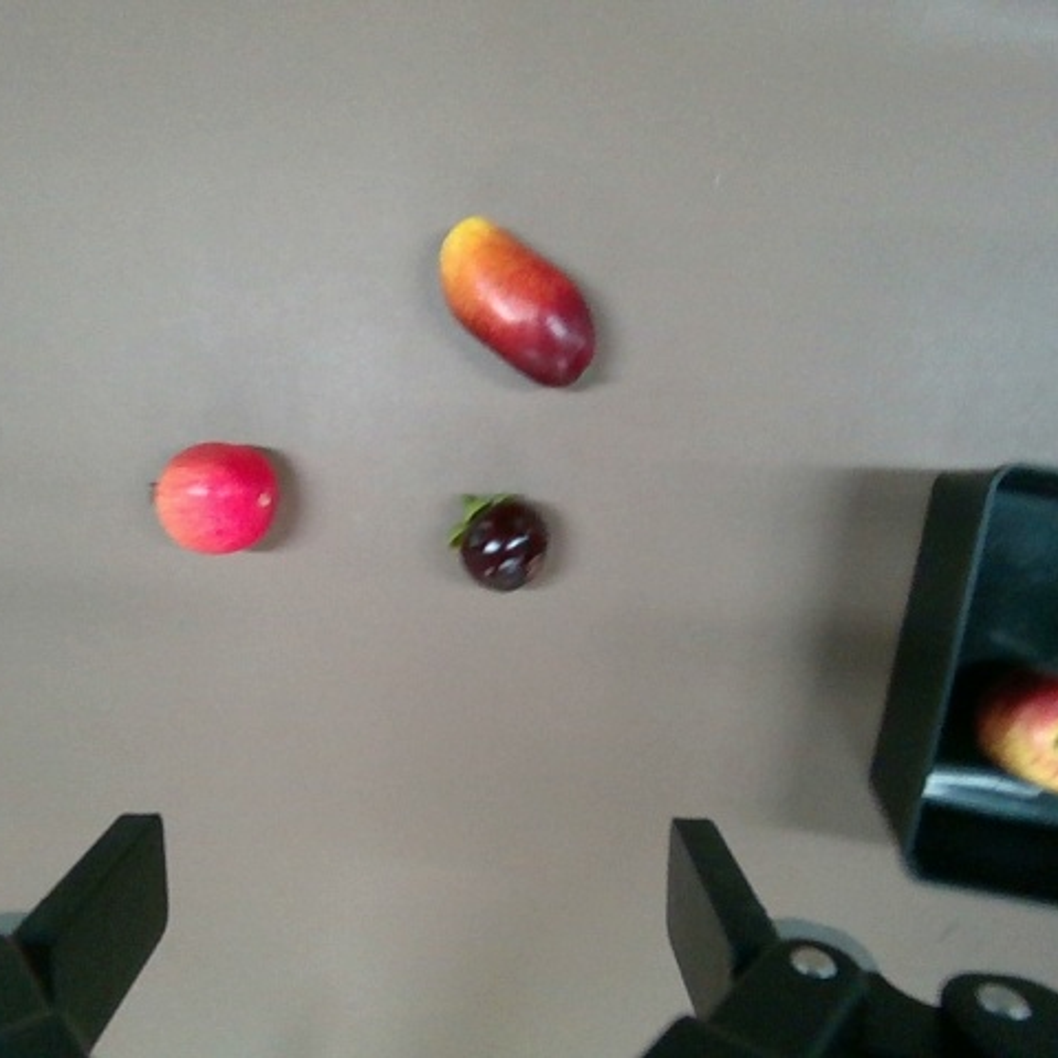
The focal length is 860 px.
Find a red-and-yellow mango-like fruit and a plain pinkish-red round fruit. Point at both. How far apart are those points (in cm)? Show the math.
Red-and-yellow mango-like fruit: at (503, 292), depth ≈ 51.5 cm
Plain pinkish-red round fruit: at (214, 494), depth ≈ 55.2 cm
Gap across the image ≈ 22.1 cm
Depth gap = 55.2 - 51.5 = 3.7 cm
Distance = sqrt(gap across the image^2 + depth gap^2) = sqrt(22.1^2 + 3.7^2) = 22.4 cm
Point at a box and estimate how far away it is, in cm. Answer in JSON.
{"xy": [1043, 563], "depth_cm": 54.2}
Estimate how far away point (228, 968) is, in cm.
67.8
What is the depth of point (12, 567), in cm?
65.5
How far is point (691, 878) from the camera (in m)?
0.134
